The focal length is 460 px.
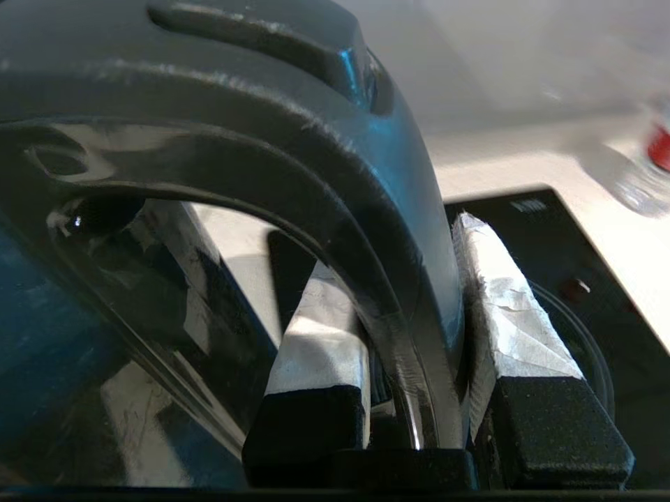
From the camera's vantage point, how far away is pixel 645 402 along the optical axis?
0.34m

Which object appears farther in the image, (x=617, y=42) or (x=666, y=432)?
(x=617, y=42)

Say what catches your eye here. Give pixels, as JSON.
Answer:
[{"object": "big loop handle", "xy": [340, 202]}]

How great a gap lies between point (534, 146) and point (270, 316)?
362 mm

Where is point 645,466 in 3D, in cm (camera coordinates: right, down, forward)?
(22.9, 15.9, 31.4)

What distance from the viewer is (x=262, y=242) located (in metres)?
0.46

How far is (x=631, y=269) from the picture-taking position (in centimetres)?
43.8

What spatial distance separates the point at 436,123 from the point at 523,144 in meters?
0.13

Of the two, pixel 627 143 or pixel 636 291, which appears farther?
pixel 627 143

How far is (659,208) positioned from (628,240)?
0.155ft

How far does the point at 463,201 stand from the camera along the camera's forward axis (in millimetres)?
494

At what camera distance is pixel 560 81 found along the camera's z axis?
0.46 metres

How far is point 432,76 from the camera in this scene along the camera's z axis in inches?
16.12

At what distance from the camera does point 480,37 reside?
0.39 metres

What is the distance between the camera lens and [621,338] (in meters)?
0.38

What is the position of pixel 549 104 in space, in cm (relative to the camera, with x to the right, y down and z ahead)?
(23.5, -16.1, 48.1)

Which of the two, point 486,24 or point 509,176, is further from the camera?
point 509,176

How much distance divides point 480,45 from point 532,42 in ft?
0.19
